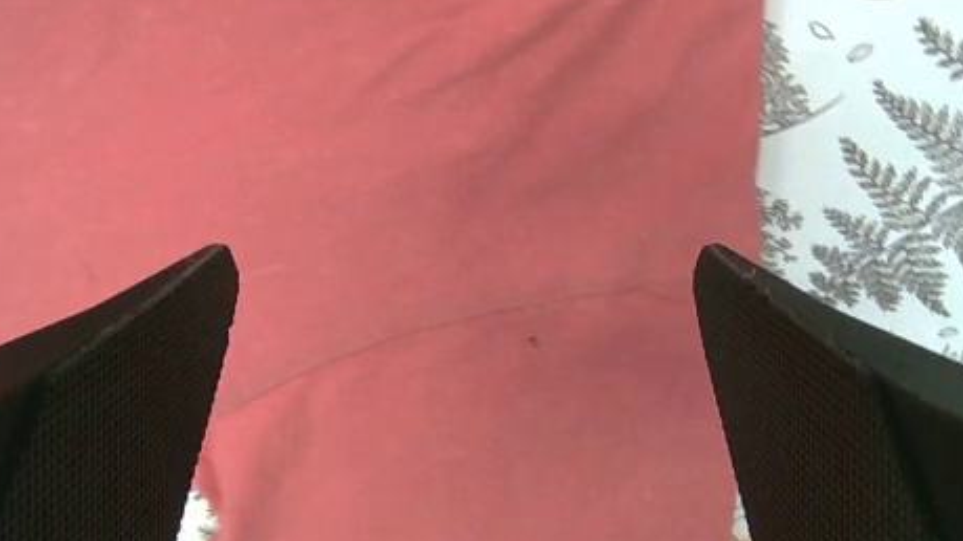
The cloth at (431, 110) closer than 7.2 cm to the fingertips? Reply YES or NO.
NO
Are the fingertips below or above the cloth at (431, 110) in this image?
below
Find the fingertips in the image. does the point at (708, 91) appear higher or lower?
higher
